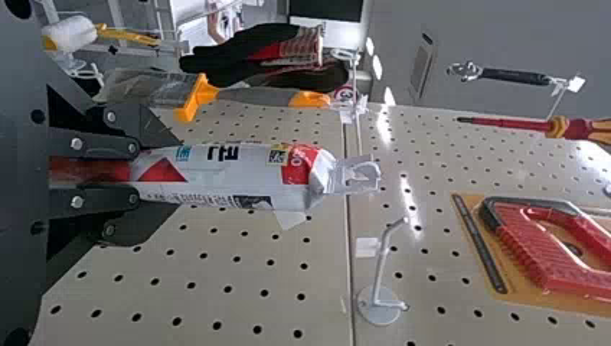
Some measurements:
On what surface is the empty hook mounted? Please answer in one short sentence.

The empty hook is mounted on a light-coloured panel with rows of holes.

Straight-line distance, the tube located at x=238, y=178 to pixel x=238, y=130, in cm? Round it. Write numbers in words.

thirty-five centimetres

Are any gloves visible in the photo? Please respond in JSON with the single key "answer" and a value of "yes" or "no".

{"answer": "yes"}

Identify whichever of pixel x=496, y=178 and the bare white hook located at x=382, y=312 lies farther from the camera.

pixel x=496, y=178

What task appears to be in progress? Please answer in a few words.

Handling a tube with a gripper

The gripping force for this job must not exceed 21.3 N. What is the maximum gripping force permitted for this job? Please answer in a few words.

21.3 N

